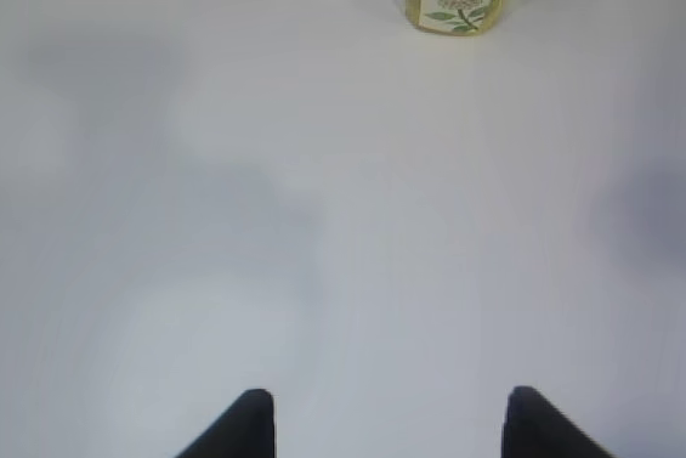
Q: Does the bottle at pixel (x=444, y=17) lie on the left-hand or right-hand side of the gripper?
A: The bottle at pixel (x=444, y=17)? right.
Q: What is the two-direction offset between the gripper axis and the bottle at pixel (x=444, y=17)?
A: Shift 3.7 centimetres to the right and 8.6 centimetres up.
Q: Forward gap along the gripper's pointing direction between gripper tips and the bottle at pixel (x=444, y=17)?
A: Roughly 29.2 centimetres.
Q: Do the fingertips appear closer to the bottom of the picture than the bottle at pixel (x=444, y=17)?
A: Yes.
